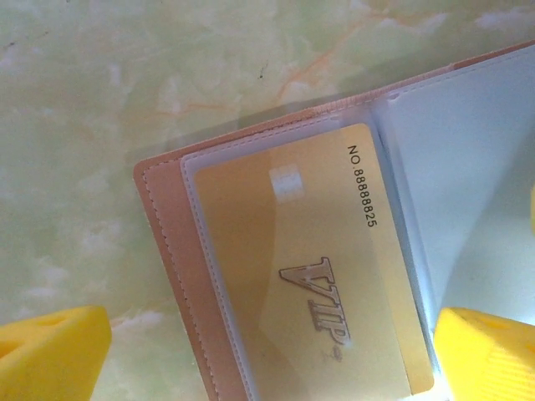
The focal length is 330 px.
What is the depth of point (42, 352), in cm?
6.8
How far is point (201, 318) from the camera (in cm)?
10.8
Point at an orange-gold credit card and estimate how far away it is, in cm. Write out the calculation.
Location: (298, 213)
Endpoints: (230, 301), (401, 255)
Apparent size = sqrt((401 - 230)^2 + (301 - 255)^2) = 177 px
True size: about 5.6 cm
Distance = focal length * true size / apparent size = 330 * 5.6 / 177 = 10.4 cm
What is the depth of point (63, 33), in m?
0.107
